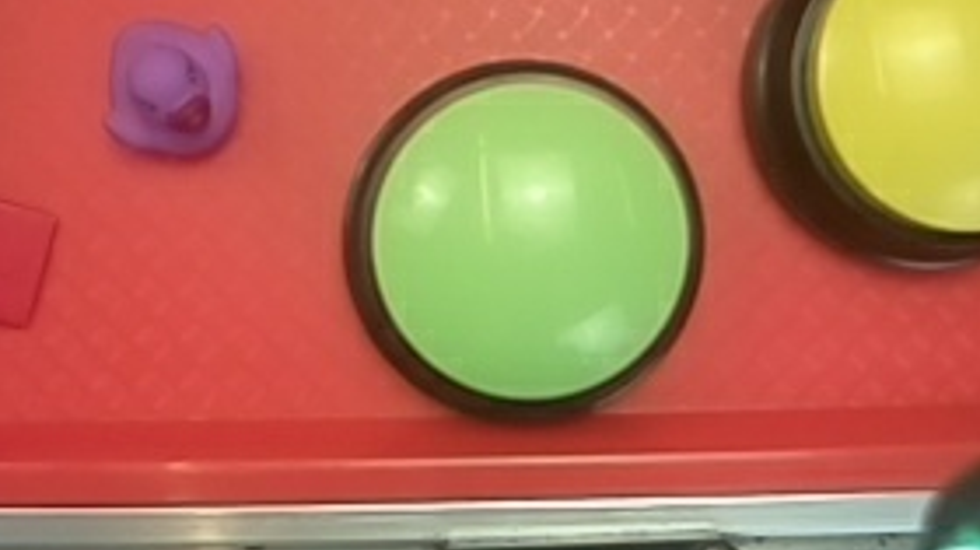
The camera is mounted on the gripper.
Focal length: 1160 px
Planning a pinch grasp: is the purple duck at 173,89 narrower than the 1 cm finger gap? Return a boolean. false
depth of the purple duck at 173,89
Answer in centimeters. 26.4
